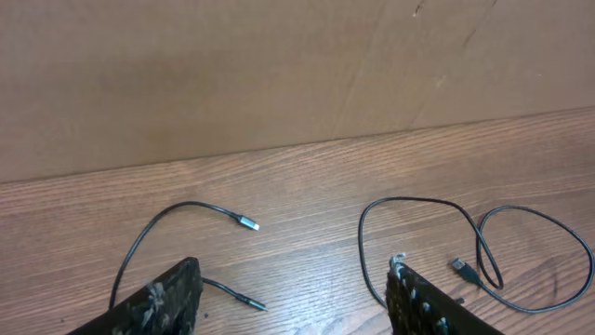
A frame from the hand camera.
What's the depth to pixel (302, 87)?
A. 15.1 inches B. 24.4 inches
A.
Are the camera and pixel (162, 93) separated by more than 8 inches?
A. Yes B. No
A.
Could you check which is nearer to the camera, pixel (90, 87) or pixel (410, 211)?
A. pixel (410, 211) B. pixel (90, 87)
B.
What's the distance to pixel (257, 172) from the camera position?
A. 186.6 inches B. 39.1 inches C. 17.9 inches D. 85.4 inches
C.
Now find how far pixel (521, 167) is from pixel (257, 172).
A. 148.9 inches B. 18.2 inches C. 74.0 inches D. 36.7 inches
B.
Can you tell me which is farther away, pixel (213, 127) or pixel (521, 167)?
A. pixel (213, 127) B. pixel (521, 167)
B.
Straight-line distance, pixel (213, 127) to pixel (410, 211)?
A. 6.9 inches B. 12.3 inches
B.
